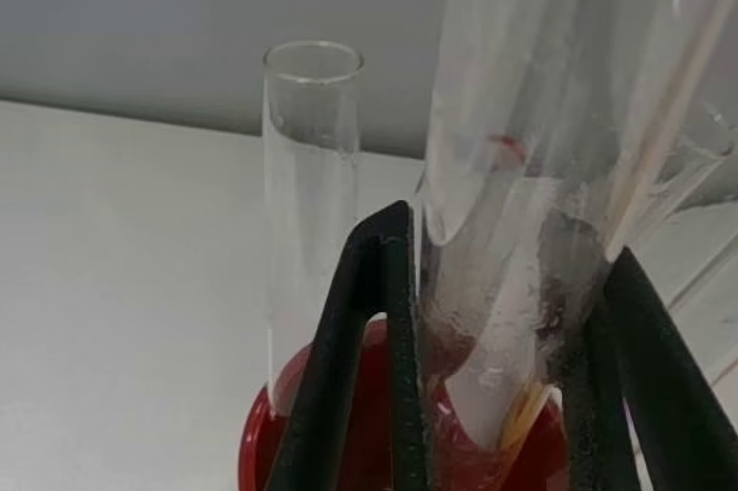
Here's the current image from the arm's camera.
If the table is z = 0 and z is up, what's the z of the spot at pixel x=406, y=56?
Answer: about 48 mm
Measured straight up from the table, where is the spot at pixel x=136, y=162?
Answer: about 0 mm
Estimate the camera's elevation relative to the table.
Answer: about 284 mm
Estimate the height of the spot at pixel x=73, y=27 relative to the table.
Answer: about 39 mm
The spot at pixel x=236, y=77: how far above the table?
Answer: about 26 mm
